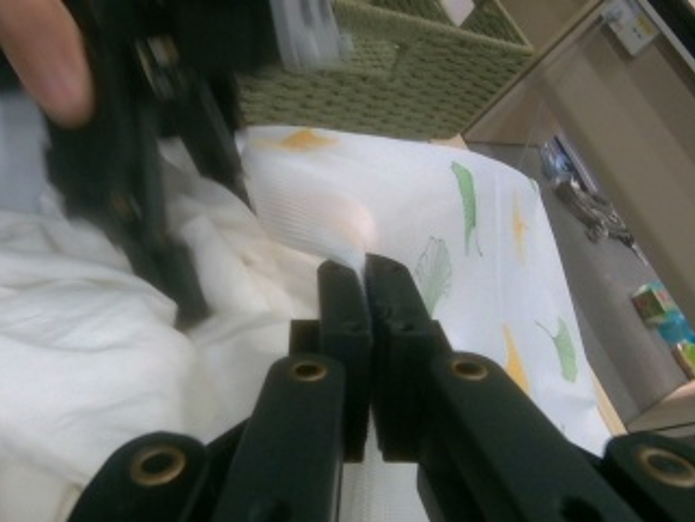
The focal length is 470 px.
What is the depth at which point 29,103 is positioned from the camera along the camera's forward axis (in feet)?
0.919

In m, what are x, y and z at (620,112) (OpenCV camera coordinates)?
(0.830, -0.455, 1.498)

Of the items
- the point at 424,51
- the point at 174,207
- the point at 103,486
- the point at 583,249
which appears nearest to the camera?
the point at 103,486

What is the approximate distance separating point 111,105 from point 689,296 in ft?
5.721

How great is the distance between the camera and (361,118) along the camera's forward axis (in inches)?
16.28

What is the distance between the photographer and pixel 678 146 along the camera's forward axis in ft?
4.648

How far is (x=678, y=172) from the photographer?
1.432m

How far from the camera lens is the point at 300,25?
14.4cm

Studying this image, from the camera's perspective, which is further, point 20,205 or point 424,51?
point 424,51

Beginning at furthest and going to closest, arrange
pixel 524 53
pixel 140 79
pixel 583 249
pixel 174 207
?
pixel 583 249
pixel 524 53
pixel 174 207
pixel 140 79

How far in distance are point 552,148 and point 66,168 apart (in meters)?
2.396

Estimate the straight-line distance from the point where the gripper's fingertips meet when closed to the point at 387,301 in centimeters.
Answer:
2.3

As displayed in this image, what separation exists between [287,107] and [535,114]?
1.653 meters

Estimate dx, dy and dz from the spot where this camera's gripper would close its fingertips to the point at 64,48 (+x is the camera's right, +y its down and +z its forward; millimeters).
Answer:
(-81, -67, 15)

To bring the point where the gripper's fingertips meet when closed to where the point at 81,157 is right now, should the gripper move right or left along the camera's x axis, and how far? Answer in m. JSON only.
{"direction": "left", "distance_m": 0.088}

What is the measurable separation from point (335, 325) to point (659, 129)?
1.679 meters

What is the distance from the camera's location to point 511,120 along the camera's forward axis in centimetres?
182.8

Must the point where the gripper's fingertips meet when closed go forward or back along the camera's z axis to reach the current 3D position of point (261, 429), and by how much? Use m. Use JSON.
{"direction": "back", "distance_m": 0.055}

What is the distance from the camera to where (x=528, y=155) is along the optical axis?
2.137 m

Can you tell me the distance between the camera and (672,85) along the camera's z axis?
4.565 feet

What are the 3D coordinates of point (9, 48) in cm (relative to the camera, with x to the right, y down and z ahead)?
(-9.4, -5.9, 12.4)

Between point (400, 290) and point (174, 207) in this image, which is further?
point (174, 207)

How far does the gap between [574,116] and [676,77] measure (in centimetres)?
28.2

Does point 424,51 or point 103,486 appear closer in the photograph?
point 103,486

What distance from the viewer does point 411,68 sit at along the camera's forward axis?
0.385 metres

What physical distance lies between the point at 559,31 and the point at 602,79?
0.656 feet

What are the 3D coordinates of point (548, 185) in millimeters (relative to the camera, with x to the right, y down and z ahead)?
(896, -336, 2182)
